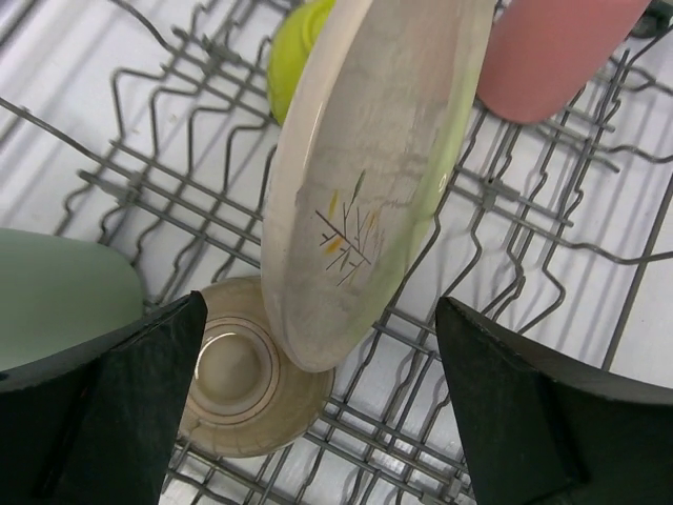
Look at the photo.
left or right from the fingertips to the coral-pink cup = right
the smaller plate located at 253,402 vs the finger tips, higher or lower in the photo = lower
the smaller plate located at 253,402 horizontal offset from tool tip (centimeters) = 3.5 to the left
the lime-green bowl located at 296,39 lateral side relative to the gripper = left
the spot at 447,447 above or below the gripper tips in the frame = below
